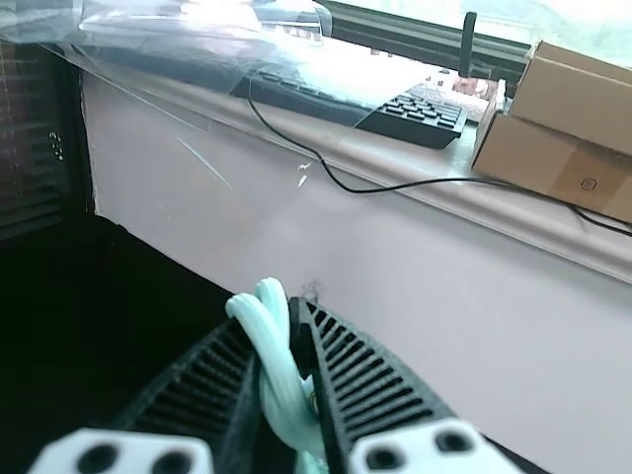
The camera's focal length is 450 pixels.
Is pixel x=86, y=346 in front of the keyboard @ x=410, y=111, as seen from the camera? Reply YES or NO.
NO.
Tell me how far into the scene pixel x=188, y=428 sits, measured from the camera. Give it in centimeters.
8
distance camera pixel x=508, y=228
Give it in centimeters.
36
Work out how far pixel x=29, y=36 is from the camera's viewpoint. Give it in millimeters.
433
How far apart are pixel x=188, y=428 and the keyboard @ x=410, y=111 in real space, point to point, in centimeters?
38
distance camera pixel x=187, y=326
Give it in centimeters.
55
